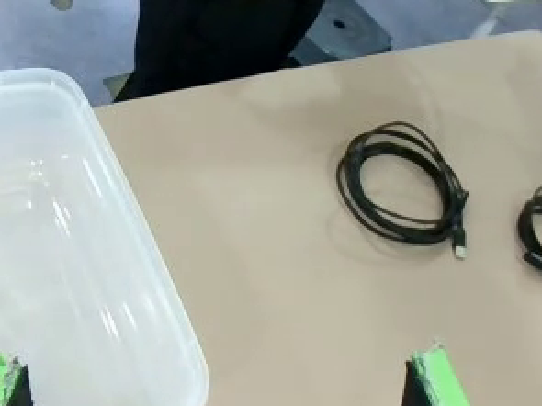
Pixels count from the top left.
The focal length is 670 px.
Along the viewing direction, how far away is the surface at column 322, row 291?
642 mm
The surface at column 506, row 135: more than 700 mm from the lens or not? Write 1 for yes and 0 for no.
1
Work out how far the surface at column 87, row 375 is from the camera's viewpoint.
511 mm
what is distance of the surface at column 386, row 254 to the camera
696 mm
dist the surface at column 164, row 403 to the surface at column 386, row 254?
310 mm
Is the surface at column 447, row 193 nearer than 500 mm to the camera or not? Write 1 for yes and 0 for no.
0
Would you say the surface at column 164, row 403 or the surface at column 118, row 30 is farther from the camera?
the surface at column 118, row 30
